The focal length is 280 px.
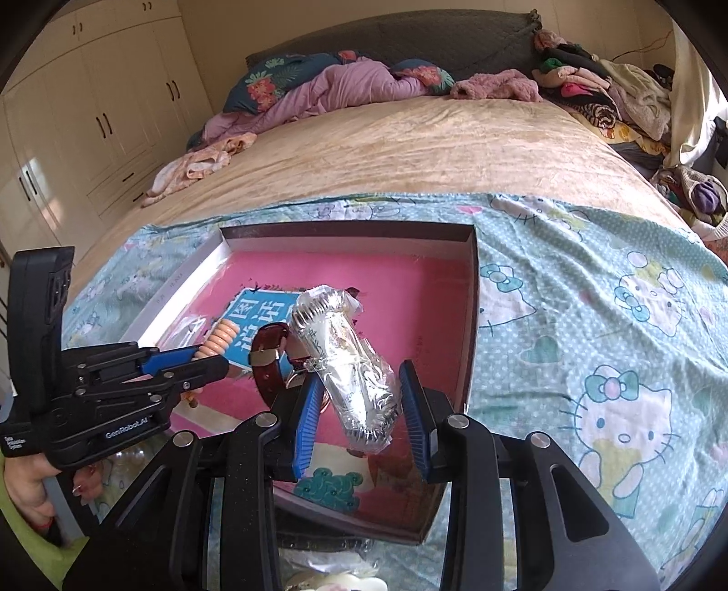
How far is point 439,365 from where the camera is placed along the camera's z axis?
0.569ft

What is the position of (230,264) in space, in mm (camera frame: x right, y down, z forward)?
(-160, -41, 314)

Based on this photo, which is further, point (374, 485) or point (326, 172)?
point (326, 172)

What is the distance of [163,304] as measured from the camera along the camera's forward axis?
252 millimetres

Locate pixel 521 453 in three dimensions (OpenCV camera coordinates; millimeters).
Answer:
(46, 45, 61)

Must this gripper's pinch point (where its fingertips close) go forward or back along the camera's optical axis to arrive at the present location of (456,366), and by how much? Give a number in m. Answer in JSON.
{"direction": "forward", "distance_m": 0.040}

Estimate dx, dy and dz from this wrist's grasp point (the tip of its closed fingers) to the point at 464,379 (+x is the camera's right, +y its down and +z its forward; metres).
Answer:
(0.052, 0.005, 0.004)

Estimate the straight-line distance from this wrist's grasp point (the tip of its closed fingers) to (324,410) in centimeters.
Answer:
5.4

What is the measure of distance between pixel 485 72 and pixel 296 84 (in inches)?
43.37

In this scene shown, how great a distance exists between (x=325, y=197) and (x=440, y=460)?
368mm

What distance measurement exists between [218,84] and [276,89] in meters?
1.665

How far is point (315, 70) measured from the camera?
105.7 centimetres

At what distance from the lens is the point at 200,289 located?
0.292 m

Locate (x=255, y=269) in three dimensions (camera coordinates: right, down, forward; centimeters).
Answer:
(-11.8, -3.2, 29.4)

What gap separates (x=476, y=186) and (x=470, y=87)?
3.119ft

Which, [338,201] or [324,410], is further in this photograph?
[338,201]

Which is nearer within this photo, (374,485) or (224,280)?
(374,485)

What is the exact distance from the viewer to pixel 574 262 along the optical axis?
20.2cm

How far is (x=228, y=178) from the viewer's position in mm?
635

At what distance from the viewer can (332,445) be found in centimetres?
14.9

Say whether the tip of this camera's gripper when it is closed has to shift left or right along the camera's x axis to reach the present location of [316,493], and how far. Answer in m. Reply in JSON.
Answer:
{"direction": "left", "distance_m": 0.026}

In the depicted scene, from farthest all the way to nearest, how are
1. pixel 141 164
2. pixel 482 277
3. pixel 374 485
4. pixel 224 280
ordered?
pixel 141 164 > pixel 224 280 > pixel 482 277 > pixel 374 485

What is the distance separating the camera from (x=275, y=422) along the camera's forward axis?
7.4cm

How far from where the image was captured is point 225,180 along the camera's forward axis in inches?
25.08

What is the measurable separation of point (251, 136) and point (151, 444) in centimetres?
118.7

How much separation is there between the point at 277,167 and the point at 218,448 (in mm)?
653

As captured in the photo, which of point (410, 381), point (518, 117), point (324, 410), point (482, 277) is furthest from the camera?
point (518, 117)
